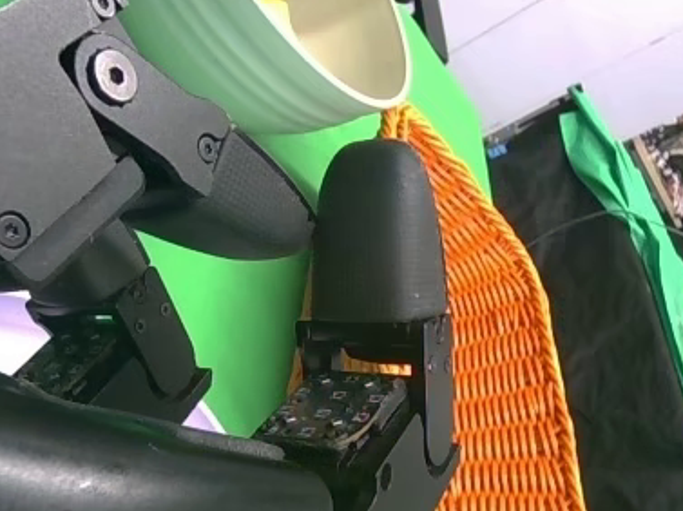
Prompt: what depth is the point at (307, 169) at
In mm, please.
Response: That's 473 mm.

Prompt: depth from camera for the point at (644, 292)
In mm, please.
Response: I'd say 989 mm.

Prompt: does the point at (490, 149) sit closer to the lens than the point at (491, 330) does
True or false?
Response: false

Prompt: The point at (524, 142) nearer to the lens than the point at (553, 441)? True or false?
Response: false

